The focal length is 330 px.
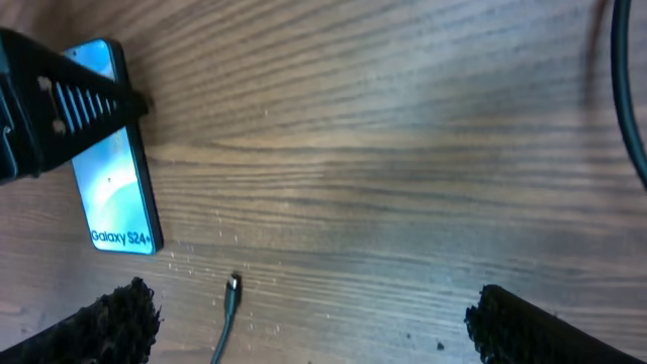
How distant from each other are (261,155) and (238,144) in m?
0.018

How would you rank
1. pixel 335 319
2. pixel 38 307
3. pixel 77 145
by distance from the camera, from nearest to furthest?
pixel 77 145
pixel 335 319
pixel 38 307

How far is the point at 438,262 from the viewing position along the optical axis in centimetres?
17.7

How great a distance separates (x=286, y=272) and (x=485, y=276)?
0.118 m

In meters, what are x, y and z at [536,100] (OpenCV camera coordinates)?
(0.096, -0.035, 0.144)

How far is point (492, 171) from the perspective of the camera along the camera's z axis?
15.7cm

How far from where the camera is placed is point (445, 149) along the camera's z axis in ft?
0.534

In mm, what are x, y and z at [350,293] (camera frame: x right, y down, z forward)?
(18, 70, 201)

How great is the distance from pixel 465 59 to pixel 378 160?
0.063 metres

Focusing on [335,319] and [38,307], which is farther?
[38,307]

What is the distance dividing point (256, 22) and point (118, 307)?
0.532 ft

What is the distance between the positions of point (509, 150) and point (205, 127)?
176mm

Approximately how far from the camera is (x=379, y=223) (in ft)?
0.604

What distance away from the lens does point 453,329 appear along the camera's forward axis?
7.14 inches

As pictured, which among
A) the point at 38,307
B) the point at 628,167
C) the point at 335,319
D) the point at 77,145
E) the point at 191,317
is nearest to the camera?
the point at 628,167

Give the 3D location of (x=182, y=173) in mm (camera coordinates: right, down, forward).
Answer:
(-97, -5, 230)

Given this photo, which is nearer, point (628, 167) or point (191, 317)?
point (628, 167)

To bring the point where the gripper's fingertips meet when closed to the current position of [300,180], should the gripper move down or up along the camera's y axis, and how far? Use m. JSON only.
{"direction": "up", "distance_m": 0.035}

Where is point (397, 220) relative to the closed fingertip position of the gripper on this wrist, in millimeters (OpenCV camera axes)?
(43, -13, 85)

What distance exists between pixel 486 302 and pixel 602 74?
4.45 inches

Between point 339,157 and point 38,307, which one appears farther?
point 38,307

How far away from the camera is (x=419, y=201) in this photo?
17.3 cm

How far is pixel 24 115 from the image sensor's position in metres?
0.148

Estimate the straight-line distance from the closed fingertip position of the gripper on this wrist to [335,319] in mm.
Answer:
127

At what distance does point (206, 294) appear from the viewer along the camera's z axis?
24.8 centimetres

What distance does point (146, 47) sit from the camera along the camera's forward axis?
0.715 ft

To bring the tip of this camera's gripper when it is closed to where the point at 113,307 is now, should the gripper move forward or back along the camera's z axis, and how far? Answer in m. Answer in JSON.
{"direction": "back", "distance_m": 0.019}
